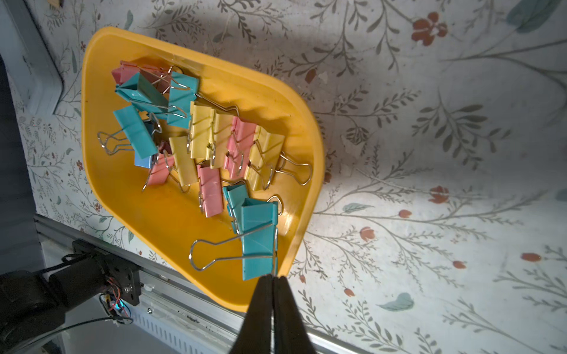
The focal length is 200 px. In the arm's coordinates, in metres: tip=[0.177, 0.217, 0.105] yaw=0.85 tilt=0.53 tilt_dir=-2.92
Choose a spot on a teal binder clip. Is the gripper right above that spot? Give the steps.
Teal binder clip: at (257, 238)
Going straight down, the gripper lands at: (297, 253)
Offset right in the picture ≈ -0.041 m
Offset up in the picture ≈ -0.009 m (as if seen from straight overhead; perspective puts the point's pixel above the landing spot)
Picture right, in the arm's axes = (cos(yaw), sin(yaw)) = (cos(0.85), sin(0.85)) = (0.660, 0.751)
Picture up, in the arm's axes = (-sin(yaw), cos(yaw)) = (-0.751, 0.660)
Move = offset right × picture right + offset up × picture up = -0.041 × (0.660, 0.751) + (-0.009) × (-0.751, 0.660) = (-0.020, -0.037) m
New position = tip + move = (0.177, 0.217) + (-0.020, -0.037) = (0.157, 0.180) m
Distance to move = √((-0.020)² + (-0.037)²) = 0.042 m
Lined up (within 0.02 m)? 0.042 ≥ 0.02, so no
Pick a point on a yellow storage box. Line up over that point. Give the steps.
Yellow storage box: at (154, 221)
Going straight down, the gripper lands at: (297, 253)
Offset right in the picture ≈ -0.163 m
Offset up in the picture ≈ -0.016 m (as if seen from straight overhead; perspective puts the point's pixel above the landing spot)
Picture right, in the arm's axes = (cos(yaw), sin(yaw)) = (cos(0.85), sin(0.85)) = (0.660, 0.751)
Picture up, in the arm's axes = (-sin(yaw), cos(yaw)) = (-0.751, 0.660)
Move = offset right × picture right + offset up × picture up = -0.163 × (0.660, 0.751) + (-0.016) × (-0.751, 0.660) = (-0.096, -0.133) m
New position = tip + move = (0.177, 0.217) + (-0.096, -0.133) = (0.081, 0.084) m
Distance to move = √((-0.096)² + (-0.133)²) = 0.164 m
Already lined up (within 0.02 m)? 0.164 ≥ 0.02, so no
